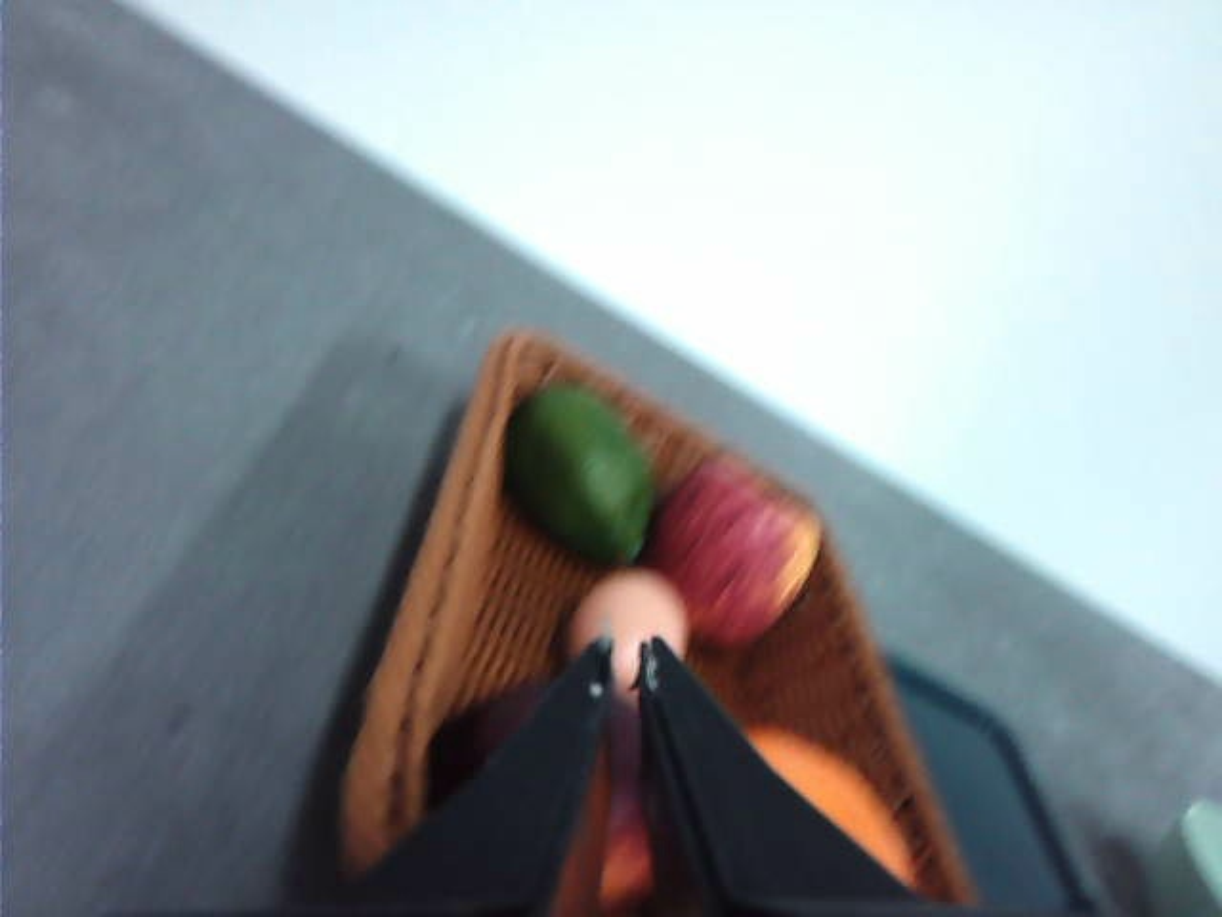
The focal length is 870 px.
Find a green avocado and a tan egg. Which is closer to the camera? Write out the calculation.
Green avocado: at (579, 476), depth ≈ 36.2 cm
Tan egg: at (634, 606), depth ≈ 31.6 cm
Compare the depths: 31.6 < 36.2
Closer to the camera: tan egg
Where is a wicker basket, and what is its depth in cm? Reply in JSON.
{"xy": [493, 587], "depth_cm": 33.9}
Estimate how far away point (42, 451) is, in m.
0.28
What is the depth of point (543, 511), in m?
0.37
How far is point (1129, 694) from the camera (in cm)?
74.5
